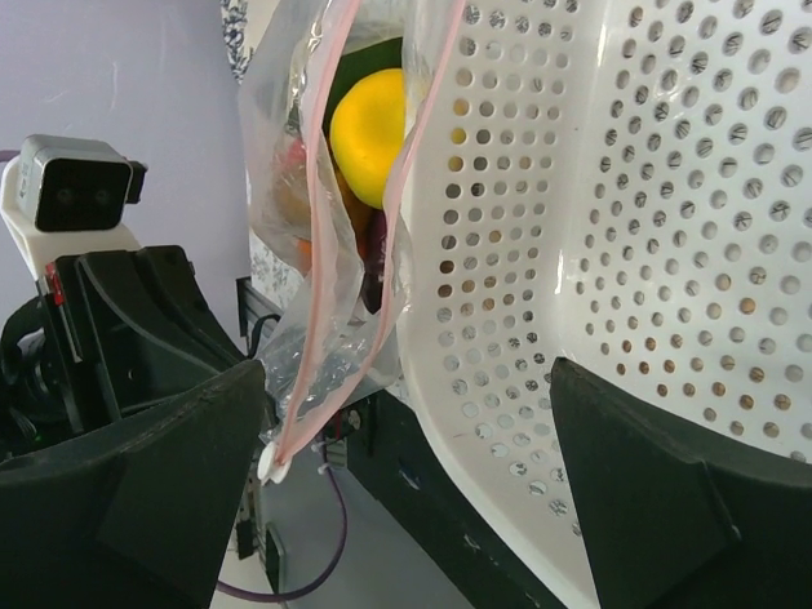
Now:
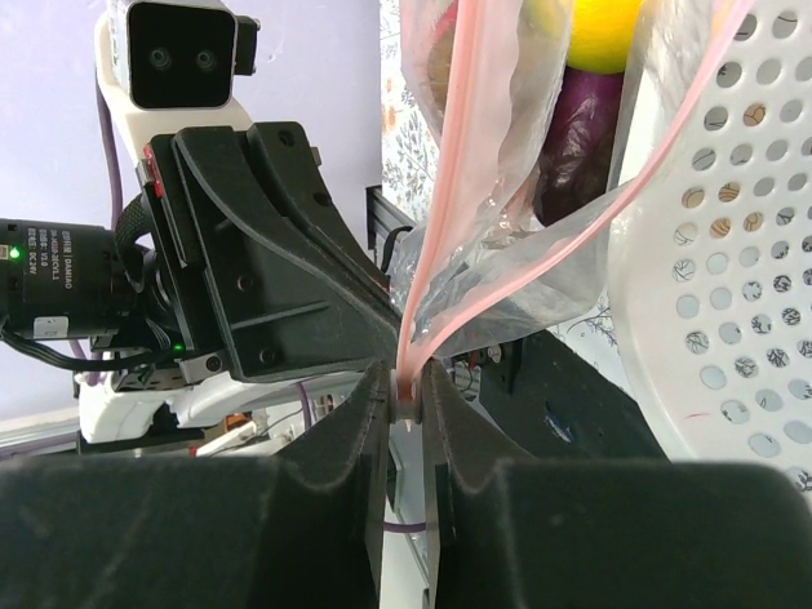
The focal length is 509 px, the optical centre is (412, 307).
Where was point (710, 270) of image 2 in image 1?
[464, 337]
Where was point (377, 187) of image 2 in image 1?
[247, 278]
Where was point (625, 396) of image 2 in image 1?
hidden
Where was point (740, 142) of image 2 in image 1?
[468, 255]
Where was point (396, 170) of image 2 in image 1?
[263, 264]
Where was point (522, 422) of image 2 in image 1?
[383, 480]
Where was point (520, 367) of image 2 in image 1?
[377, 430]
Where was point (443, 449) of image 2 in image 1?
on the gripper
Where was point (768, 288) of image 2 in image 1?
[505, 347]
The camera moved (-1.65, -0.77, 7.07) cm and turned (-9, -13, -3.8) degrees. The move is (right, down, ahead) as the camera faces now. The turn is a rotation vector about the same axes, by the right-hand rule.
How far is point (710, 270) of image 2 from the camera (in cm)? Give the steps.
Match in image 1: (464, 337)
Lens distortion: small
Without the rotation = (464, 337) rotated by (9, 13, 3.8) degrees = (587, 264)
Shift in x = 587 - 710 = -123 px
Pixels from centre = 587 - 412 = 175 px
Depth = (focal length × move right - pixels from centre × move ahead) / shift = (509 × (-1.65) - 175 × 7.07) / (-123) = (-839.85 - 1237.25) / (-123) = -2077.1 / (-123) = 16.9 cm
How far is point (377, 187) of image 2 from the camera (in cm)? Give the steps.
Match in image 1: (247, 278)
Lens distortion: small
Without the rotation = (247, 278) rotated by (9, 13, 3.8) degrees = (371, 192)
Shift in x = 371 - 377 = -6 px, too small to triangulate
Estimated depth ≈ 72.2 cm
